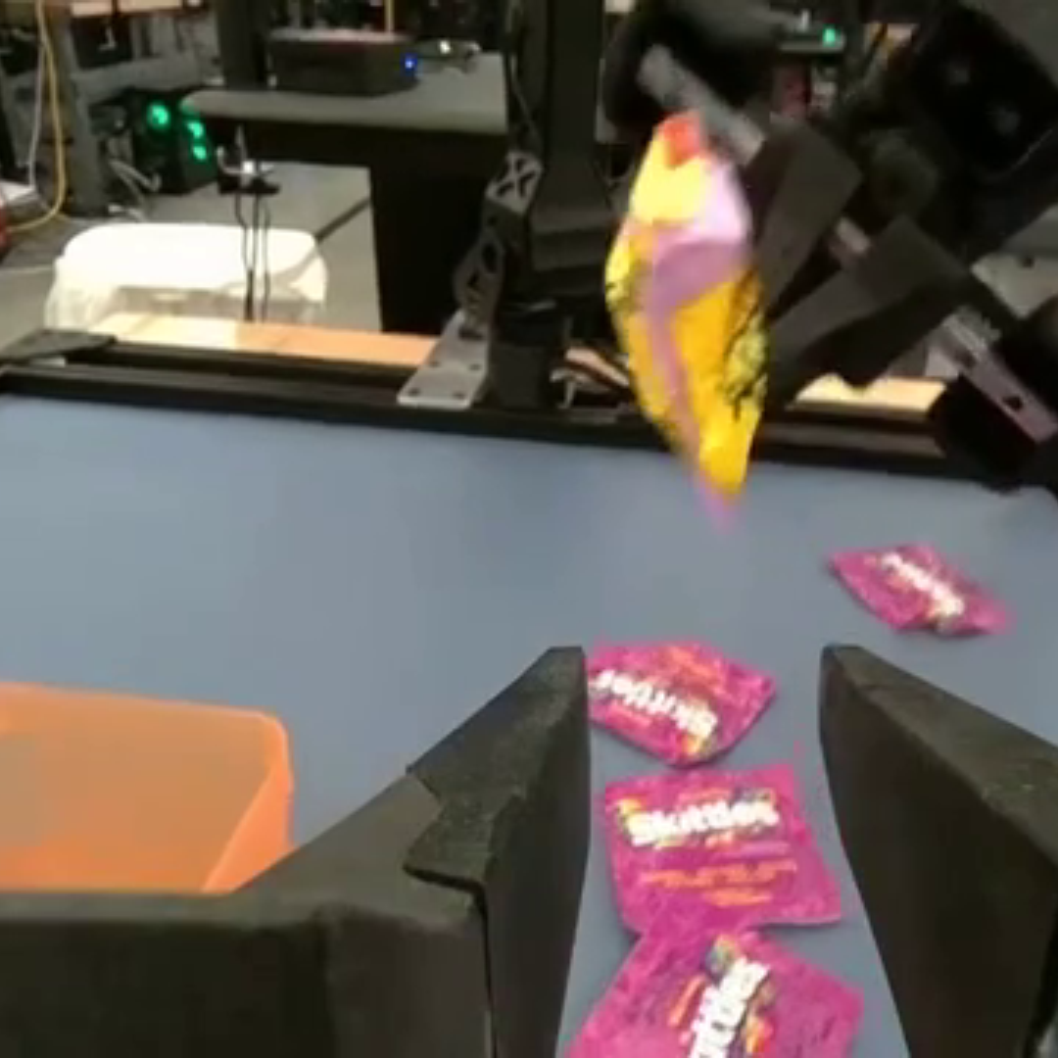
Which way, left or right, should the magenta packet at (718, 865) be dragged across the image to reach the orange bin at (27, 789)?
left
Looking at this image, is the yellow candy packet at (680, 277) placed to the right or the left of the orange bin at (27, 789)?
right
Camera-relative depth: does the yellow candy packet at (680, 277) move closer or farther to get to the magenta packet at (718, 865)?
farther
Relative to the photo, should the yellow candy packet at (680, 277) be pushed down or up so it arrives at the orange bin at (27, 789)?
down
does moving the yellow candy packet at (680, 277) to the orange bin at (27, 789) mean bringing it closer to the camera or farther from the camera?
farther
